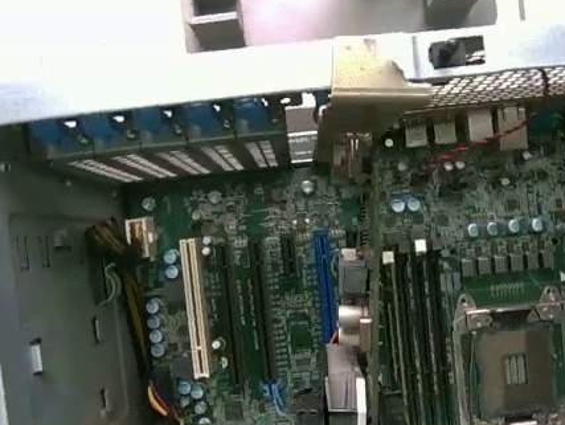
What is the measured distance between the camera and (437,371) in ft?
1.051

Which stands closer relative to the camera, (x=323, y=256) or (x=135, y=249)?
(x=135, y=249)

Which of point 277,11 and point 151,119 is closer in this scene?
point 151,119

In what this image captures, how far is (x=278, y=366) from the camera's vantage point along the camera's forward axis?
32.6 centimetres

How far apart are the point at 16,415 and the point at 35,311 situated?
0.043m

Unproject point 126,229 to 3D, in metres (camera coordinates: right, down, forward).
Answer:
(-0.098, 0.011, 0.334)

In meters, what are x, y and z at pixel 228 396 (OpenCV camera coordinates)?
(-0.034, 0.117, 0.326)

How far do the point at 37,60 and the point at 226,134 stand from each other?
20.4cm

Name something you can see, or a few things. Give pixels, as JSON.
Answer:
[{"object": "bracket", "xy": [363, 82]}, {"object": "gpu", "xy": [347, 314]}]

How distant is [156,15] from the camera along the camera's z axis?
1.184 ft

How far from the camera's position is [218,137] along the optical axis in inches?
8.95

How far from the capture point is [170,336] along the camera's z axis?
12.95 inches

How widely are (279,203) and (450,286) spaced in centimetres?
12.1

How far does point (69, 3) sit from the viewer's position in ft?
1.192

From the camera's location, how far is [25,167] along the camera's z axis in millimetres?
226

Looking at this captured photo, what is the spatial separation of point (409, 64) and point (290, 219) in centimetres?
16.3

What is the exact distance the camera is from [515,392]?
31.8 centimetres

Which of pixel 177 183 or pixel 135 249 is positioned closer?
pixel 135 249
